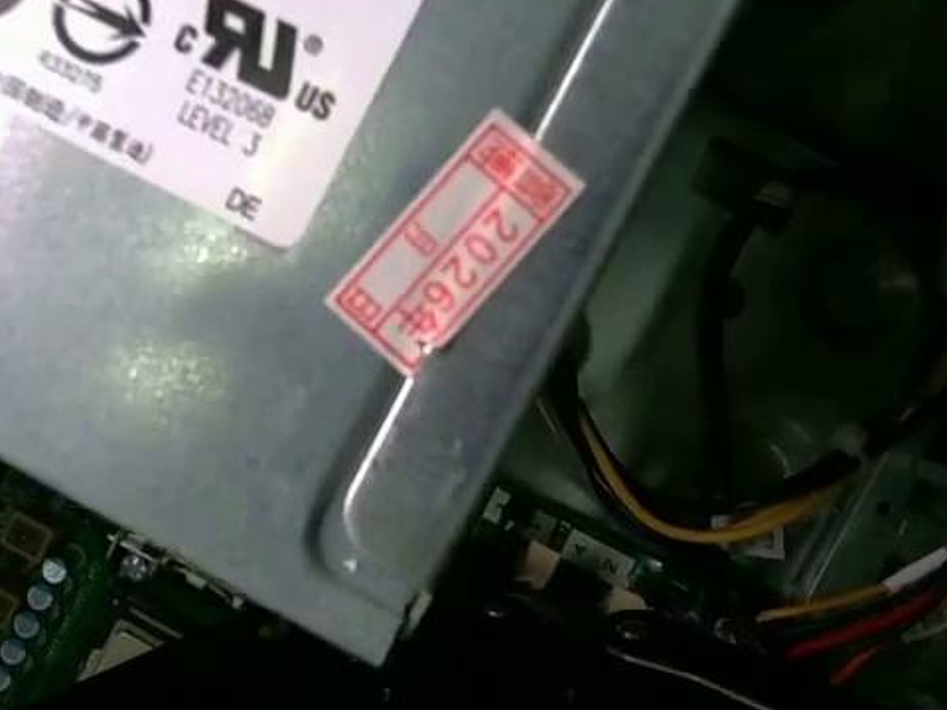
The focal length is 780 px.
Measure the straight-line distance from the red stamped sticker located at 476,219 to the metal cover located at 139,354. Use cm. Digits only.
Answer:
2.1
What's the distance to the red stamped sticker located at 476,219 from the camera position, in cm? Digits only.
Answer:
4.5
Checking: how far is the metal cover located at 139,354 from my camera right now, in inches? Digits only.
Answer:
1.8
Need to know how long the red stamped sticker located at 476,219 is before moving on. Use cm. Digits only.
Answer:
1.5
